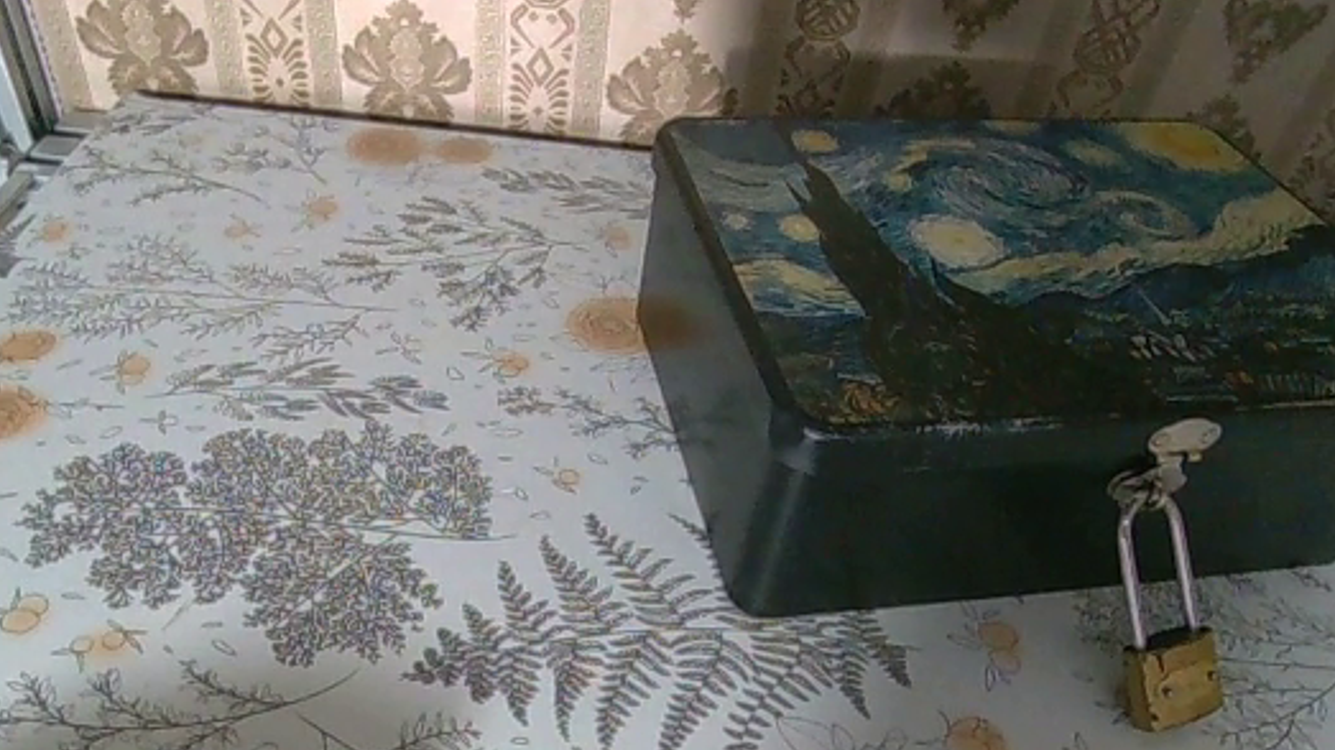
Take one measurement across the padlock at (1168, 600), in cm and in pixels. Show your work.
Actual span ≈ 7.2 cm
Edges: (1162, 490), (1175, 724)
Span in pixels = √((1175 − 1162)² + (724 − 490)²) = 234 px
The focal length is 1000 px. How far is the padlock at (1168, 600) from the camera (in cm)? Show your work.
Distance from the camera = focal length × actual span / span in pixels = 1000 × 7.2 / 234 = 30.8 cm
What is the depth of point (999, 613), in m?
0.34
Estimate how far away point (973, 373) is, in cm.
28.7
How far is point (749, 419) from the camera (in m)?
0.29
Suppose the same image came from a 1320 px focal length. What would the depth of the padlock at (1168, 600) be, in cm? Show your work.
Distance from the camera = focal length × actual span / span in pixels = 1320 × 7.2 / 234 = 40.6 cm
